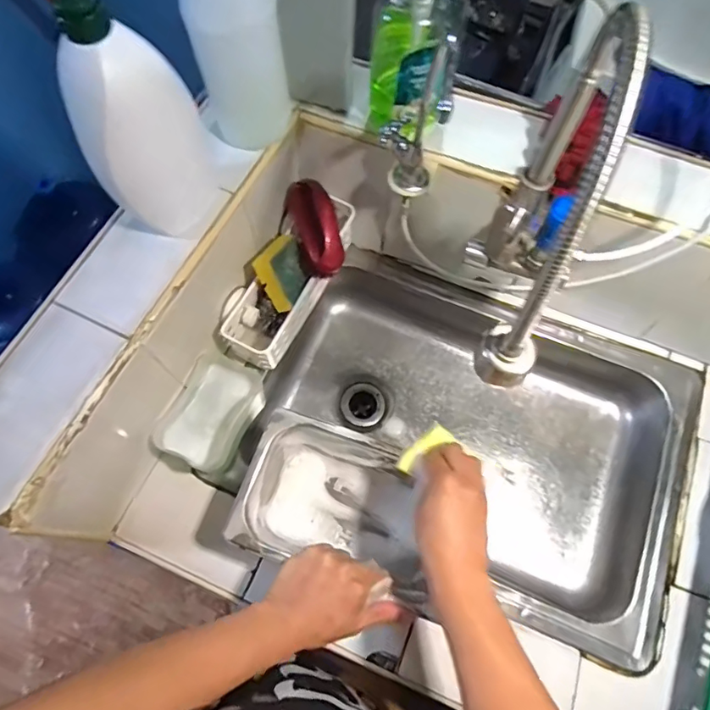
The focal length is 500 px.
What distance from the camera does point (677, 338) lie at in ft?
2.265

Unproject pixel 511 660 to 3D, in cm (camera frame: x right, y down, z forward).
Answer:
(12.7, 24.7, 40.3)

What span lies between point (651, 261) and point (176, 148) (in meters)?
0.540

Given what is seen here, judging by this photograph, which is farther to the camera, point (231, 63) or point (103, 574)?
point (103, 574)

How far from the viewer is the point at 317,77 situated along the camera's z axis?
595 mm

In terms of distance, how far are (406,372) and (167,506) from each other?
0.407 metres

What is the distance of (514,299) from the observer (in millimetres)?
734

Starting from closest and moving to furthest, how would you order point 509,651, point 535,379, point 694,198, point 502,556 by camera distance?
point 509,651 < point 694,198 < point 502,556 < point 535,379

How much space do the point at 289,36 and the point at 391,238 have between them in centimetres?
29.3

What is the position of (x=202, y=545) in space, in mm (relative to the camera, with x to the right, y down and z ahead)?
(-194, 242, 632)

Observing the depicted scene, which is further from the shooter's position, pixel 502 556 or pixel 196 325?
pixel 502 556

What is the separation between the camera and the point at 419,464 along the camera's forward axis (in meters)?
0.537

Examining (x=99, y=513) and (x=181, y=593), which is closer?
(x=99, y=513)

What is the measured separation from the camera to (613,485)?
729 millimetres

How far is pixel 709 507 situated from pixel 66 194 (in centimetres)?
164.9

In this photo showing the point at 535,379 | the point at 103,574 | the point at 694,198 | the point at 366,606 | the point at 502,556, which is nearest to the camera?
the point at 366,606

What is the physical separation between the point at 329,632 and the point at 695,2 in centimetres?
107.8

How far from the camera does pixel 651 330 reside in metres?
0.699

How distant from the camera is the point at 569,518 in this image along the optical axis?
2.399 feet

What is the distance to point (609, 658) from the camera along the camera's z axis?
0.588 metres

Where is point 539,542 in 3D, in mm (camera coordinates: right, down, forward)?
(268, 273, 724)

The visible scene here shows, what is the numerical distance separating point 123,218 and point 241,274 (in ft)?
0.498

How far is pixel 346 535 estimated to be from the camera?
627 mm
